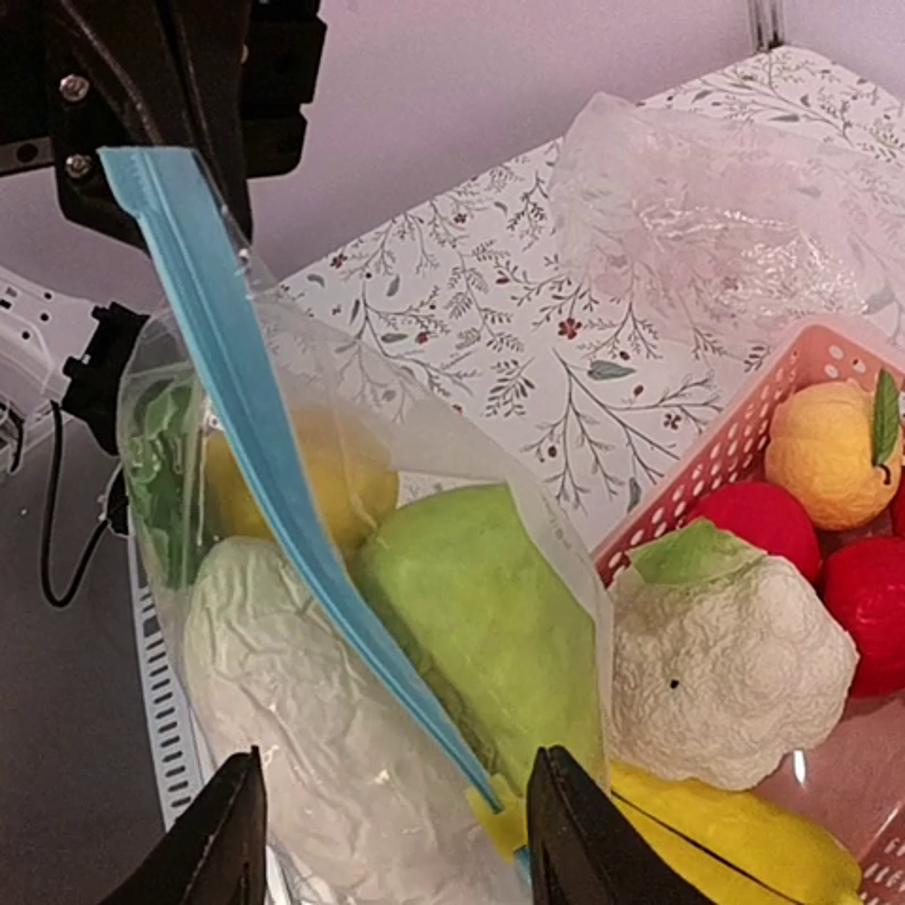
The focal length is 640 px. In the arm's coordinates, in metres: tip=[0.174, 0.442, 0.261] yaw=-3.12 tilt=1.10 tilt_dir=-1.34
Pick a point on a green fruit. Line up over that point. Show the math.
Green fruit: at (521, 630)
Going straight down, the gripper lands at: (584, 811)
Error right in the picture ≈ 0.017 m (measured in the arm's xy plane; from this camera angle, the point appears left of the landing spot)
Error up in the picture ≈ 0.032 m
Picture right, in the arm's axes = (cos(yaw), sin(yaw)) = (cos(-3.12), sin(-3.12)) = (-1.000, -0.022)
Picture up, in the arm's axes = (-sin(yaw), cos(yaw)) = (0.022, -1.000)
Move = error right · picture right + error up · picture up = 0.017 · (-1.000, -0.022) + 0.032 · (0.022, -1.000) = (-0.016, -0.032) m
Target = tip + move = (0.174, 0.442) + (-0.016, -0.032) = (0.158, 0.410) m
Distance to move = √((-0.016)² + (-0.032)²) = 0.036 m
Lined up to begin with (within 0.02 m)? 0.036 ≥ 0.02, so no
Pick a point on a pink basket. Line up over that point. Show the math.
Pink basket: at (894, 783)
Going straight down, the gripper lands at: (584, 811)
Error right in the picture ≈ 0.162 m
Error up in the picture ≈ -0.023 m (measured in the arm's xy plane; from this camera angle, the point appears above the landing spot)
Picture right, in the arm's axes = (cos(yaw), sin(yaw)) = (cos(-3.12), sin(-3.12)) = (-1.000, -0.022)
Picture up, in the arm's axes = (-sin(yaw), cos(yaw)) = (0.022, -1.000)
Move = error right · picture right + error up · picture up = 0.162 · (-1.000, -0.022) + (-0.023) · (0.022, -1.000) = (-0.163, 0.019) m
Target = tip + move = (0.174, 0.442) + (-0.163, 0.019) = (0.011, 0.461) m
Distance to move = √((-0.163)² + 0.019²) = 0.164 m
Lined up to begin with (within 0.02 m)? 0.164 ≥ 0.02, so no
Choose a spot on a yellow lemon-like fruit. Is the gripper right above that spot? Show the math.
Yellow lemon-like fruit: at (819, 453)
Going straight down, the gripper lands at: (584, 811)
Error right in the picture ≈ 0.147 m
Error up in the picture ≈ 0.133 m
Picture right, in the arm's axes = (cos(yaw), sin(yaw)) = (cos(-3.12), sin(-3.12)) = (-1.000, -0.022)
Picture up, in the arm's axes = (-sin(yaw), cos(yaw)) = (0.022, -1.000)
Move = error right · picture right + error up · picture up = 0.147 · (-1.000, -0.022) + 0.133 · (0.022, -1.000) = (-0.144, -0.136) m
Target = tip + move = (0.174, 0.442) + (-0.144, -0.136) = (0.030, 0.306) m
Distance to move = √((-0.144)² + (-0.136)²) = 0.198 m
Lined up (within 0.02 m)? 0.198 ≥ 0.02, so no
